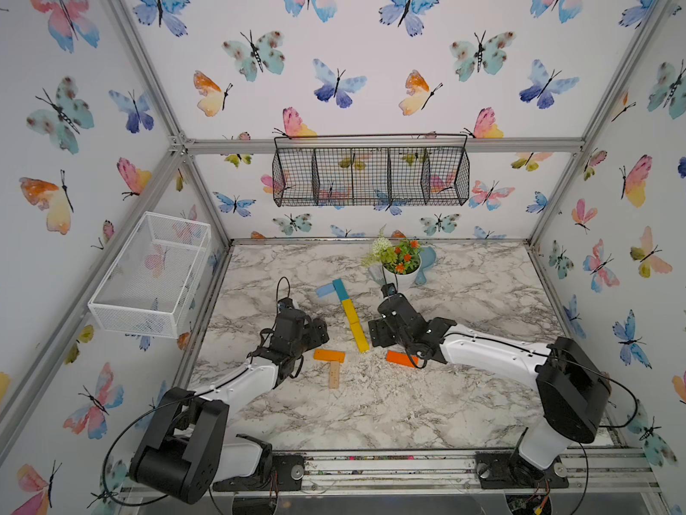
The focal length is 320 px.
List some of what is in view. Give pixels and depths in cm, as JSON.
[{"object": "teal block", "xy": [338, 283], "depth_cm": 111.1}, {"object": "white mesh basket", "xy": [158, 268], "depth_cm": 89.3}, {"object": "natural wood block", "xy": [334, 365], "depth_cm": 91.6}, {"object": "artificial green orange plant", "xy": [401, 257], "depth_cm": 98.3}]
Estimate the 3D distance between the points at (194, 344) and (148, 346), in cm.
17.6
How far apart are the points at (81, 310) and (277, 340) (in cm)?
35.2
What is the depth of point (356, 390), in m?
0.883
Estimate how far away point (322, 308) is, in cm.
105.1
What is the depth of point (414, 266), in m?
1.036
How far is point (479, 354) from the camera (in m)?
0.549
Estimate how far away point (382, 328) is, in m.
0.783
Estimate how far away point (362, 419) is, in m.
0.834
